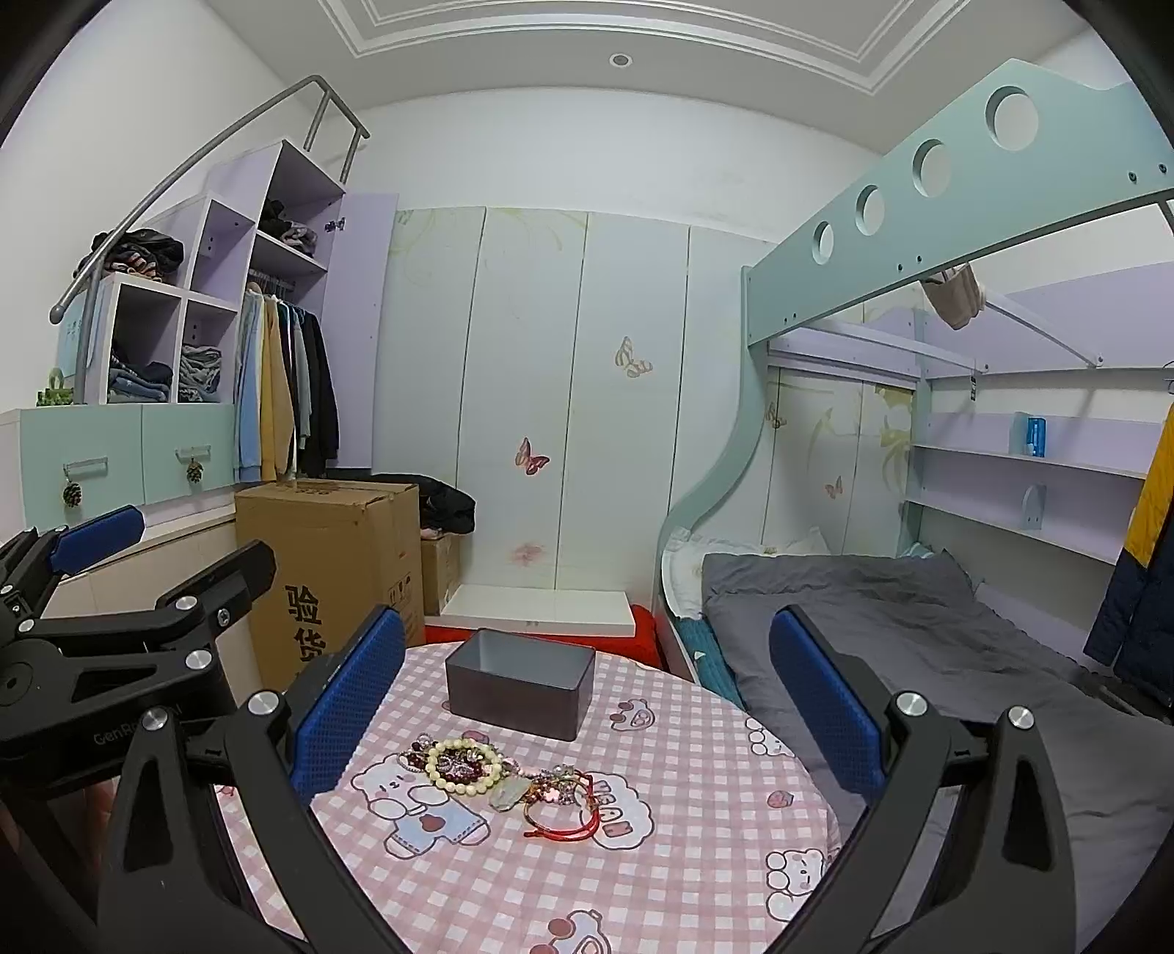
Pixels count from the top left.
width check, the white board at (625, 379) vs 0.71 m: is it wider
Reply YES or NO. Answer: NO
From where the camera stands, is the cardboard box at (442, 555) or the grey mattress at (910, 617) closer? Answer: The grey mattress
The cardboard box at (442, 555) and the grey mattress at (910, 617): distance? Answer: 1.46 m
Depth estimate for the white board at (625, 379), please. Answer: 1.59 m
